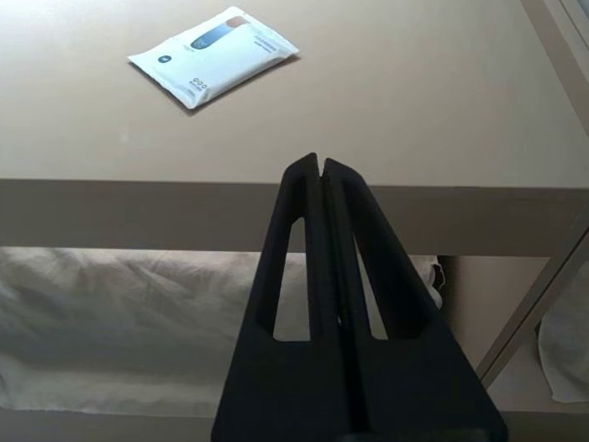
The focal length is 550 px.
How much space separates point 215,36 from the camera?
506 mm

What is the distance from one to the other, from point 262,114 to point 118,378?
0.538 metres

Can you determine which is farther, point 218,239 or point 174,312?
point 174,312

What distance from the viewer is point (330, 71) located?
48.4 centimetres

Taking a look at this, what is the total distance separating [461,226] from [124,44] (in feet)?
1.133

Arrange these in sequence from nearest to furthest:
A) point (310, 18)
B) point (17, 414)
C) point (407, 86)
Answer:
point (407, 86) < point (310, 18) < point (17, 414)

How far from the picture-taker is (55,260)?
746mm

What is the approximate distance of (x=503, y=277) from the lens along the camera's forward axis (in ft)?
1.991

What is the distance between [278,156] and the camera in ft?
1.373

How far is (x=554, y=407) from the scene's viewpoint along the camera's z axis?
0.825 m

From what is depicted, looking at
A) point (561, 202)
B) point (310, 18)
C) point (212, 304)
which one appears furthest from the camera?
point (212, 304)

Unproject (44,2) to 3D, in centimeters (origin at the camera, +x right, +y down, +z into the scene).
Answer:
(-26.2, -22.8, 55.2)

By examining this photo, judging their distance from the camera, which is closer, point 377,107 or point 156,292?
point 377,107

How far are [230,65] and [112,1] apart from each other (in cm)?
18.0

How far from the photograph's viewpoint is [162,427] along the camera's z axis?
903 mm

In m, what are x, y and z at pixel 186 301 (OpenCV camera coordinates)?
(-0.150, 0.110, 0.754)

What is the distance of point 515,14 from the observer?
0.546 metres

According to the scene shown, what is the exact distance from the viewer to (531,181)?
1.340ft

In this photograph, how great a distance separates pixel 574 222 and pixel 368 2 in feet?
0.960

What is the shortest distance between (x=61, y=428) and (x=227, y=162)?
2.382 feet

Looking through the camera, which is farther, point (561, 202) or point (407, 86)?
point (407, 86)

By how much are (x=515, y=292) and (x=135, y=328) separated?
50.9 cm

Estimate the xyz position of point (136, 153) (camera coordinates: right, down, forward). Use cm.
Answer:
(-12.3, -5.2, 41.8)
